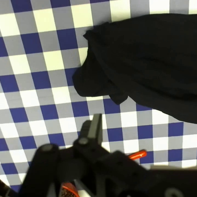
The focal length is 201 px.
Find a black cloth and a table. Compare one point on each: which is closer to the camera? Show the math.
Black cloth: at (176, 63), depth ~ 42.0 cm
Table: at (9, 82), depth ~ 48.3 cm
Depths: 42.0 < 48.3
Closer to the camera: black cloth
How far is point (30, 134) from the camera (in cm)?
54.4
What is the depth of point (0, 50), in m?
0.451
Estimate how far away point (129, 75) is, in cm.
41.1
